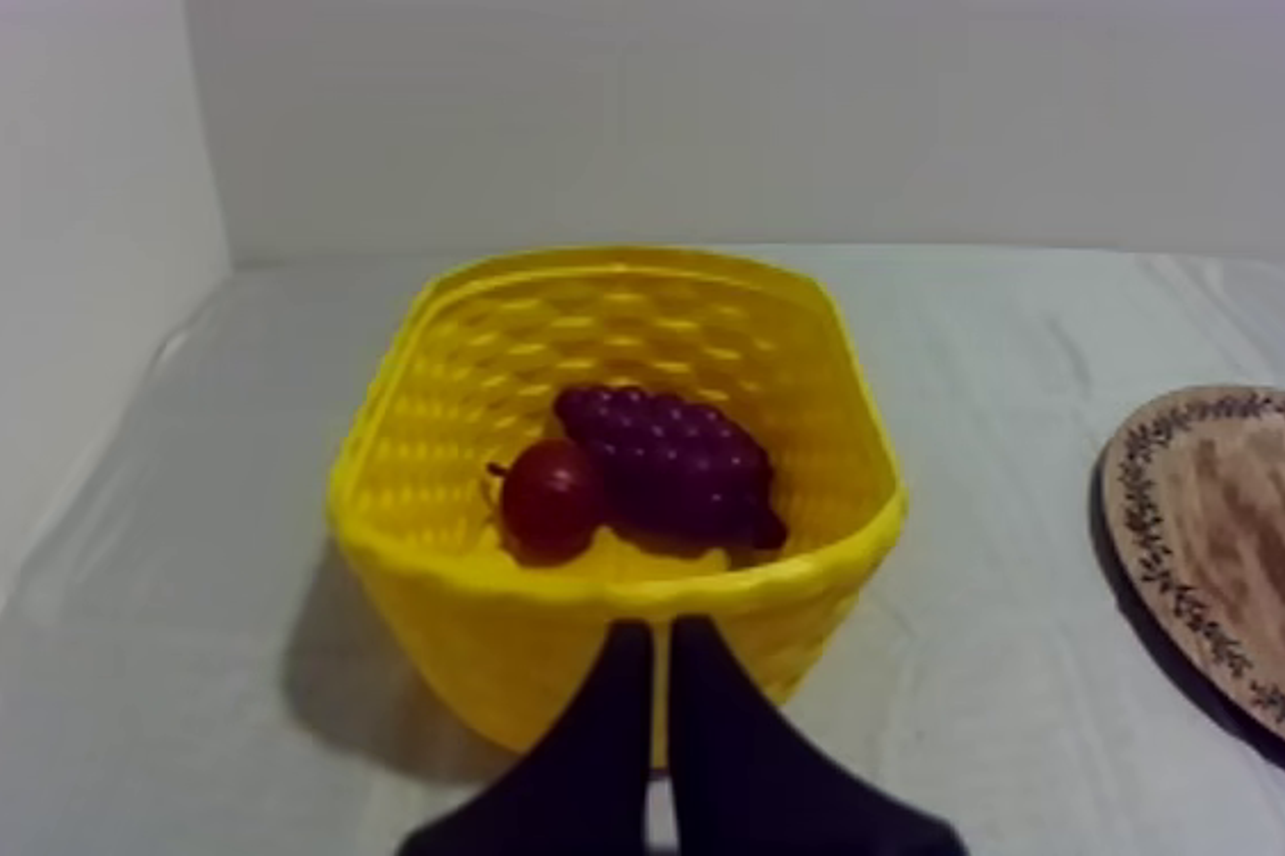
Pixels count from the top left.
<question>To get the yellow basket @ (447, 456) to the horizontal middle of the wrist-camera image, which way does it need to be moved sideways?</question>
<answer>Right.</answer>
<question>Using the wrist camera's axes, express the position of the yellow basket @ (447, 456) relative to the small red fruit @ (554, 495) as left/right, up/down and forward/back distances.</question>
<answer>50 mm to the left; 16 mm up; 11 mm forward.</answer>
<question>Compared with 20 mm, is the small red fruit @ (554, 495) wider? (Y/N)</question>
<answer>Y.</answer>
